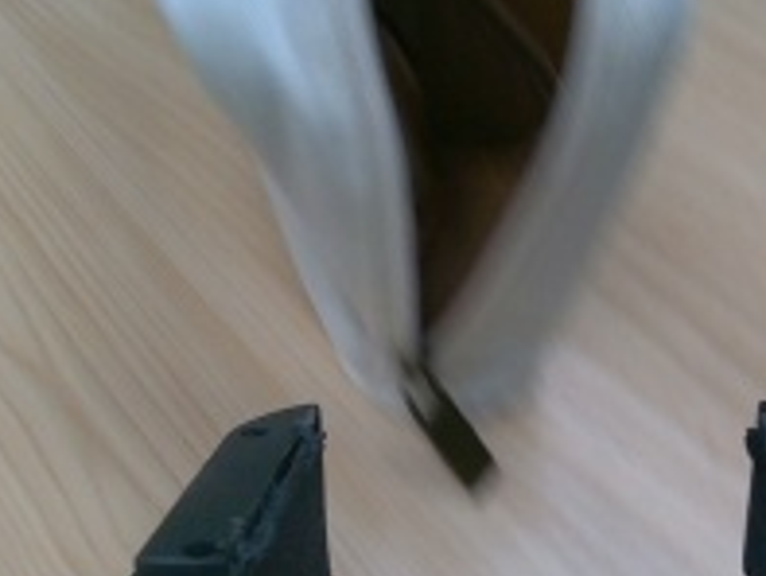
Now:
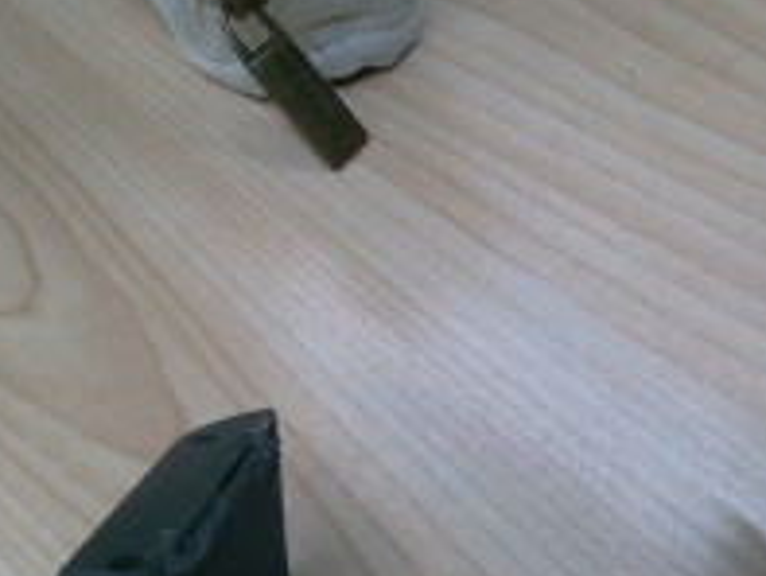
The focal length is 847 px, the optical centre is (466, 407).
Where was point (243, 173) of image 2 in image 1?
[395, 493]
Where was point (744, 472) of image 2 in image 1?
out of view
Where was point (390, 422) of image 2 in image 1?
out of view
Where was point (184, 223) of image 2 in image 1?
[347, 538]
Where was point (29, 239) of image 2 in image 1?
hidden
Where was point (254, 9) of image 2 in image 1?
[429, 375]
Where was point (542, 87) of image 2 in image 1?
[639, 440]
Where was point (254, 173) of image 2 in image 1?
[404, 495]
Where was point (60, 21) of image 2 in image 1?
[242, 319]
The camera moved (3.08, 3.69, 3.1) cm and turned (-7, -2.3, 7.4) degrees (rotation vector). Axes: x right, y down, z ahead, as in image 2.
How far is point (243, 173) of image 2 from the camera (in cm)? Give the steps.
Same point in image 1: (395, 493)
Lens distortion: small
Without the rotation = (395, 493) rotated by (7, 2.3, -7.4) degrees = (434, 396)
Disparity in y = 396 - 173 = 223 px
Pixels from centre = 396 - 407 = -11 px
Depth = (focal length * move down - pixels from centre * move ahead) / disparity = (847 * 3.69 - (-11) * 3.1) / 223 = (3125.43 - (-34.1)) / 223 = 3159.53 / 223 = 14.2 cm
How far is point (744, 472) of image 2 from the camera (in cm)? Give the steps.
Same point in image 1: out of view, so can't triangulate
Depth by eye ~ 11.2 cm
